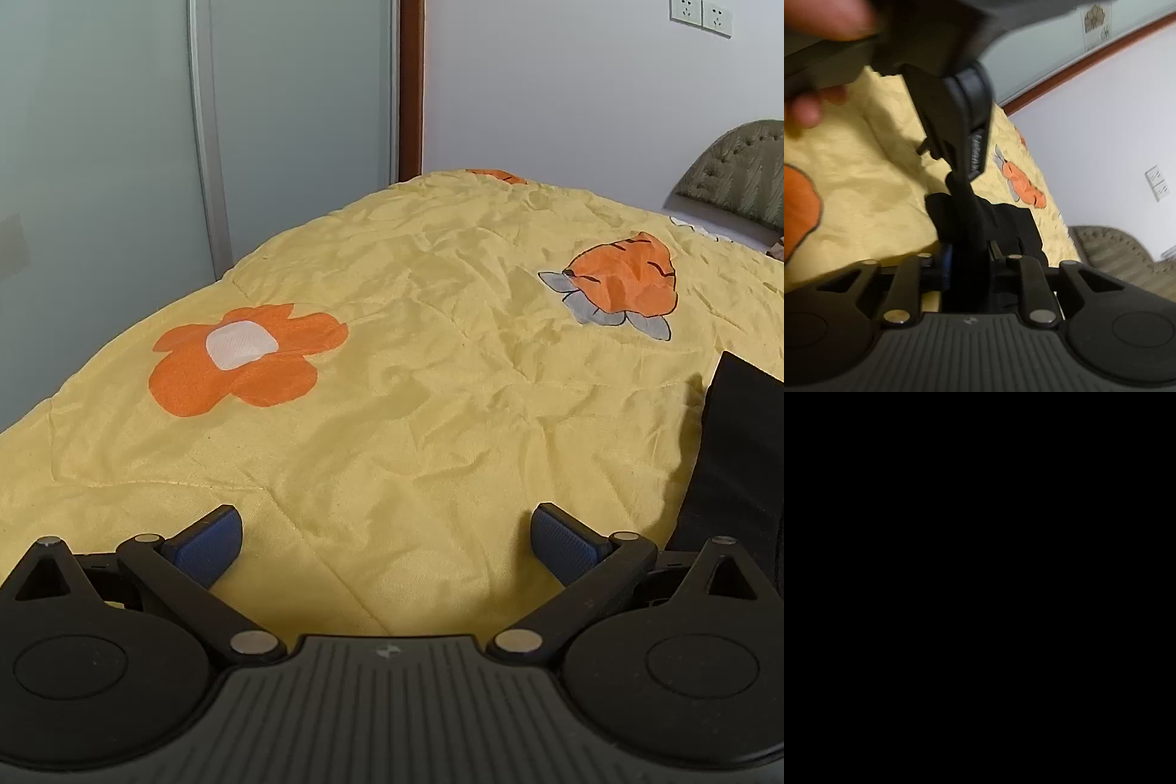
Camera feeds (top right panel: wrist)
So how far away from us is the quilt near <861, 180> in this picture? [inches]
Its depth is about 4.9 inches.
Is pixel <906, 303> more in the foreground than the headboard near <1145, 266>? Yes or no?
Yes
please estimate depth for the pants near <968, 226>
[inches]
About 5.4 inches.
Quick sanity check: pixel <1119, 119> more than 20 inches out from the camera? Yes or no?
Yes
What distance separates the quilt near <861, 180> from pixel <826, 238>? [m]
Somewhere around 0.043 metres.
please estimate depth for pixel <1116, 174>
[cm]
It's 117.9 centimetres away.
